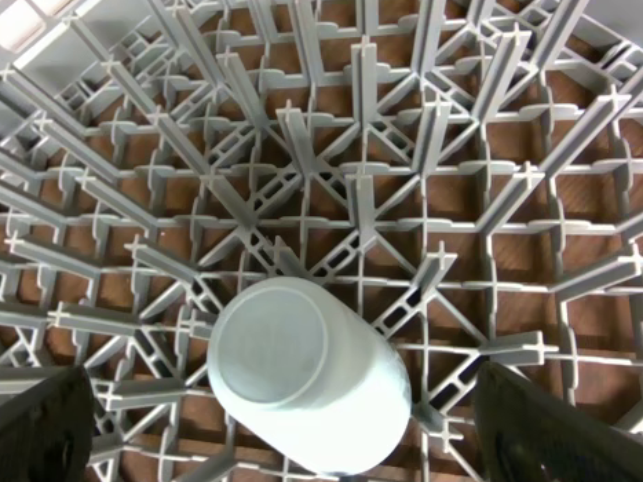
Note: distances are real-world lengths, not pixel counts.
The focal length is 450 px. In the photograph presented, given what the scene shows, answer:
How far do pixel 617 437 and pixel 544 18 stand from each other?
1.065 ft

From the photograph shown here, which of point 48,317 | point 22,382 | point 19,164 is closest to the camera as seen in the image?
point 22,382

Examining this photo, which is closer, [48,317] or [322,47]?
[48,317]

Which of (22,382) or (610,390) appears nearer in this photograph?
(22,382)

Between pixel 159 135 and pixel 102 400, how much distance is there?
0.634ft

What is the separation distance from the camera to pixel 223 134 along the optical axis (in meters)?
0.325

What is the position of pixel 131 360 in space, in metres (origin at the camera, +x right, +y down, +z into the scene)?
(-0.125, 0.079, 0.282)

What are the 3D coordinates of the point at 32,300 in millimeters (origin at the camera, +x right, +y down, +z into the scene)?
(-216, 45, 311)

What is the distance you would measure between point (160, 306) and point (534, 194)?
0.822ft

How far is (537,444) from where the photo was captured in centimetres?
7.9

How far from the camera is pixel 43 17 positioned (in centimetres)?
30.1

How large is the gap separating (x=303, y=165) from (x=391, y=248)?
7.7cm

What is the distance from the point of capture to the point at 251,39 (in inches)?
13.33

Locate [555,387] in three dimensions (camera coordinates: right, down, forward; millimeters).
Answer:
(131, 83, 267)

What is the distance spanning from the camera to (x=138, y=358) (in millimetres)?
285

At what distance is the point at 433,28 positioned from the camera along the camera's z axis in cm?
28.7

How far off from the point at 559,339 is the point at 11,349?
35.5 centimetres

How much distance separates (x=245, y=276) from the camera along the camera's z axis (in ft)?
0.931

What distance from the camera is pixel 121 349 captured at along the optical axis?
0.289m

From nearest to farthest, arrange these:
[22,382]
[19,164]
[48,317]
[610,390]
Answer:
1. [22,382]
2. [610,390]
3. [48,317]
4. [19,164]

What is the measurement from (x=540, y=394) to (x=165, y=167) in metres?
0.289

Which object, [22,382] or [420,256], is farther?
[420,256]

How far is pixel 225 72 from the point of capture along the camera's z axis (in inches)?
10.07
